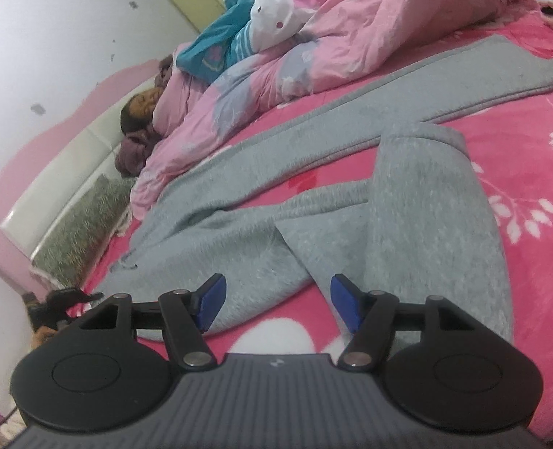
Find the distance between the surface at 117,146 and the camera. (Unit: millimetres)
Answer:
1125 mm
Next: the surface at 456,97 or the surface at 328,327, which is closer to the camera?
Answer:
the surface at 328,327
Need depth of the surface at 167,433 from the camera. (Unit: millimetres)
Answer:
35 mm
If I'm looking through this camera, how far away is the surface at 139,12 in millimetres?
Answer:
1399 mm
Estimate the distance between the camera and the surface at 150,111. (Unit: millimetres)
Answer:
998 mm
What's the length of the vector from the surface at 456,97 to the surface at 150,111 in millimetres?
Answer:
1102 mm
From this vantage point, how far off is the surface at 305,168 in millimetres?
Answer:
399 mm
